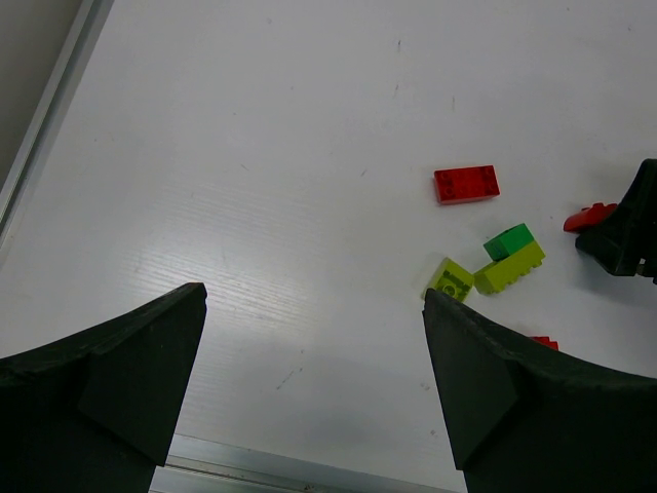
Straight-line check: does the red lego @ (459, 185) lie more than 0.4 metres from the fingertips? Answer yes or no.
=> no
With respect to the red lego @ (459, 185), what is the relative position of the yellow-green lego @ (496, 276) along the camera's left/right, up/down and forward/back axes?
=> right by 0.025 metres, then down by 0.088 metres, then back by 0.027 metres
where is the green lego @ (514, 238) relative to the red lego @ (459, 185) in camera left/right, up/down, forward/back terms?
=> right by 0.047 metres, then down by 0.053 metres, then back by 0.017 metres
